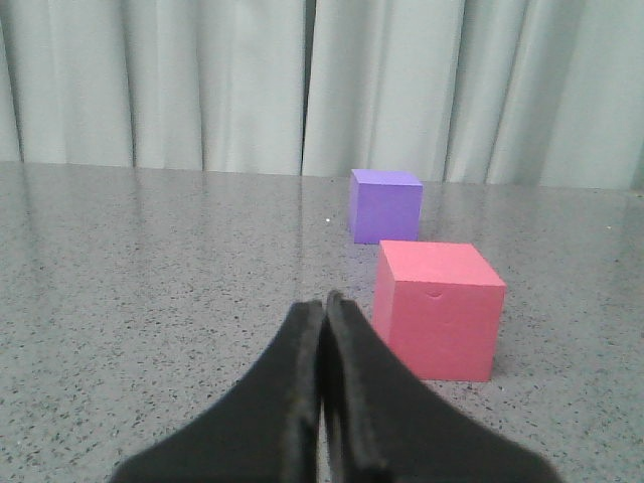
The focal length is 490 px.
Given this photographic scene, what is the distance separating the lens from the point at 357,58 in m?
0.690

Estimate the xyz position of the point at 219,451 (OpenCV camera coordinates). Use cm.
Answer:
(-1.3, 2.9, 6.1)

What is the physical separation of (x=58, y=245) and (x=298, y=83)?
384 mm

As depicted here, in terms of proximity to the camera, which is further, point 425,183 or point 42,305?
point 425,183

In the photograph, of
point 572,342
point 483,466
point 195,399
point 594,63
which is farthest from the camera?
point 594,63

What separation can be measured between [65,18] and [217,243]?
41.0cm

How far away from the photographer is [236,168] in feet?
2.382

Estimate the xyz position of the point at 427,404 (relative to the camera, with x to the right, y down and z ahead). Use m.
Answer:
(0.016, 0.028, 0.074)

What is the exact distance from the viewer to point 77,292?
35.3 centimetres

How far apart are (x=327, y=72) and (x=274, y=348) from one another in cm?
62.8

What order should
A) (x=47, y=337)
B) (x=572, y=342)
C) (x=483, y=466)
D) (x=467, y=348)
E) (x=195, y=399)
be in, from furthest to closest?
(x=572, y=342), (x=47, y=337), (x=467, y=348), (x=195, y=399), (x=483, y=466)

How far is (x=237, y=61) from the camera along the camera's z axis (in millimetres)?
677

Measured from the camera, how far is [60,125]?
0.695 m

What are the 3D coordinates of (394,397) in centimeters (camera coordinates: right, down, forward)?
(1.1, 2.7, 7.6)

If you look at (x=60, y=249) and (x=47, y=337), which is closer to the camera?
(x=47, y=337)

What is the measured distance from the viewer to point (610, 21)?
0.676 meters

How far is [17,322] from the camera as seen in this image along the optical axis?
31.1cm

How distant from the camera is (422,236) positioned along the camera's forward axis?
0.503 m

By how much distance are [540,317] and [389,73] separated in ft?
1.418

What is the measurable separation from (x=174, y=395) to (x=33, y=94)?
0.597 metres

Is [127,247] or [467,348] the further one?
[127,247]

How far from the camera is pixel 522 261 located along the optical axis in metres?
0.456

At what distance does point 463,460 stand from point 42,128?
0.774 meters
